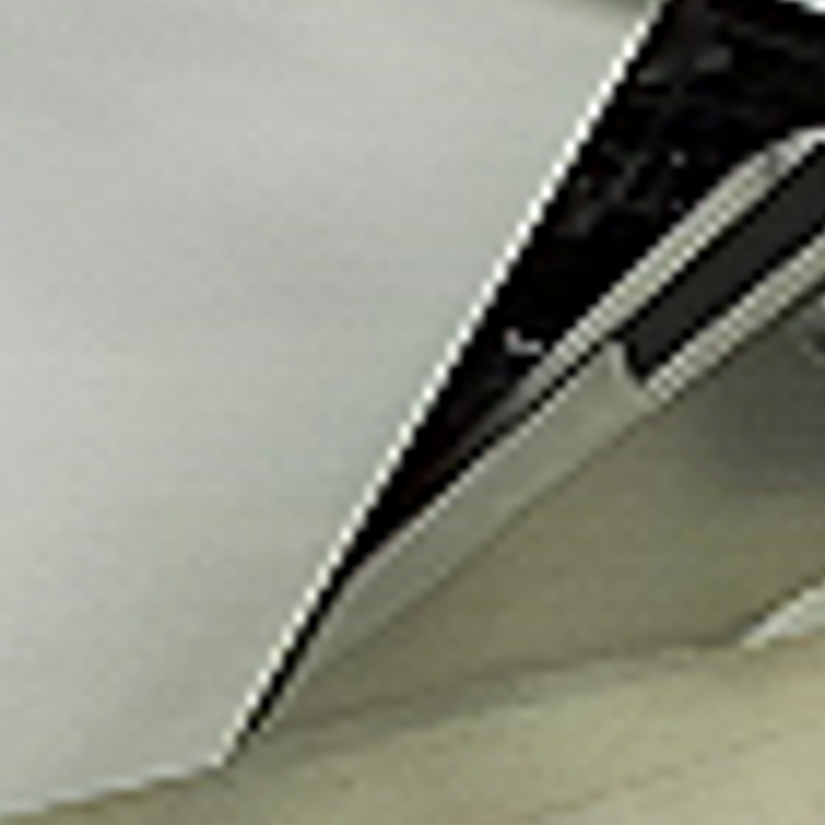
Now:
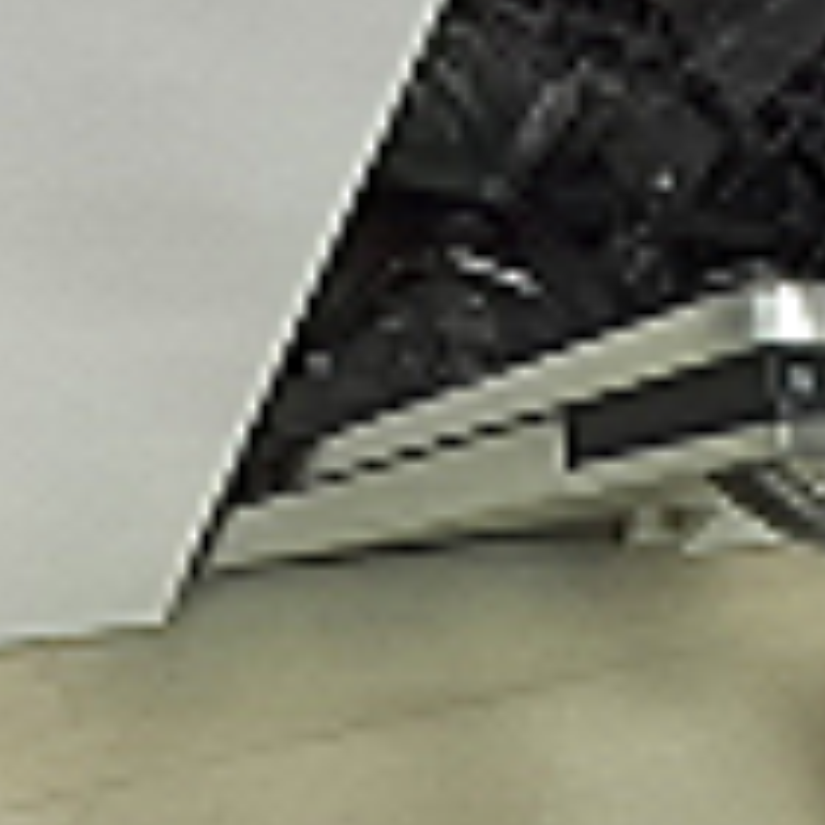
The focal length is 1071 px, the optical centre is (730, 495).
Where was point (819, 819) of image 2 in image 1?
out of view
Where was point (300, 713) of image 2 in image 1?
out of view
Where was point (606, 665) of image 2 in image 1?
[665, 766]
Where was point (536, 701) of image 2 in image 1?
[596, 812]
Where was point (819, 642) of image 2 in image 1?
out of view
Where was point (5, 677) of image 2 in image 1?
out of view
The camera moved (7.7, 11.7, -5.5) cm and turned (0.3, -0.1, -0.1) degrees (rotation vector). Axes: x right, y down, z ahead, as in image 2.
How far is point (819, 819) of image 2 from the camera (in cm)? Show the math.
Match in image 1: out of view, so can't triangulate
Estimated depth ≈ 137.2 cm
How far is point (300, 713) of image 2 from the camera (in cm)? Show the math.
Match in image 1: out of view, so can't triangulate
Estimated depth ≈ 106.2 cm
